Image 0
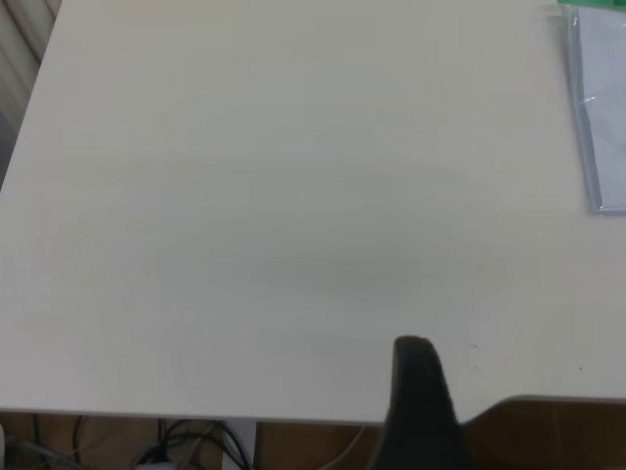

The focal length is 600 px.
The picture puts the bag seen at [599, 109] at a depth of 22 inches.
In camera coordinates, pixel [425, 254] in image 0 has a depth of 20 inches.
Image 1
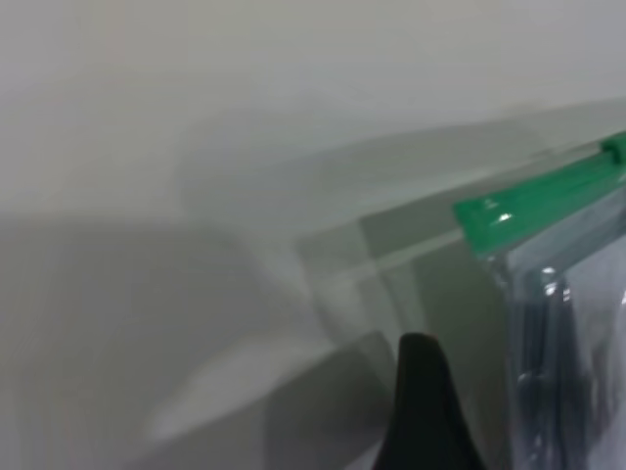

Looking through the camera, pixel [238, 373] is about 5 inches away.
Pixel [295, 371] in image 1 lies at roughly 5 inches from the camera.
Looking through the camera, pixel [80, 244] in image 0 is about 20 inches away.
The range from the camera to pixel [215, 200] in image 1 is 5 inches.
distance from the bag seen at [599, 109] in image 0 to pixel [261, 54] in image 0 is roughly 13 inches
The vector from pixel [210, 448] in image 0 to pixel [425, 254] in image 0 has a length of 32 inches.
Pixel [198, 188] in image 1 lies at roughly 5 inches from the camera.
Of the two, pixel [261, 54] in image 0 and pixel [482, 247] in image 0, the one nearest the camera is pixel [482, 247] in image 0.
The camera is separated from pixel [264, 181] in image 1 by 5 inches.
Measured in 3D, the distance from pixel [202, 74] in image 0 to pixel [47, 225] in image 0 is 8 inches.
